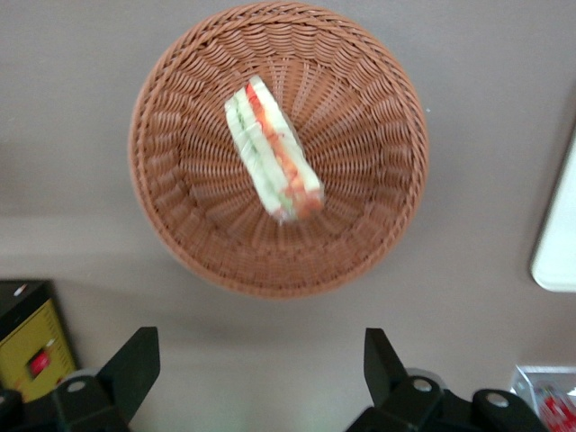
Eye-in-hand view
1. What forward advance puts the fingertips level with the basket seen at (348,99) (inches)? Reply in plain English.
The along-axis distance from the fingertips to the basket seen at (348,99) works out to 8.8 inches.
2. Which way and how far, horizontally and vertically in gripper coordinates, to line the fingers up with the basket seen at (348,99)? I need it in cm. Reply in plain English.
Aligning the claw with the basket seen at (348,99) in the end effector's frame takes 7.4 centimeters right and 14.3 centimeters up.
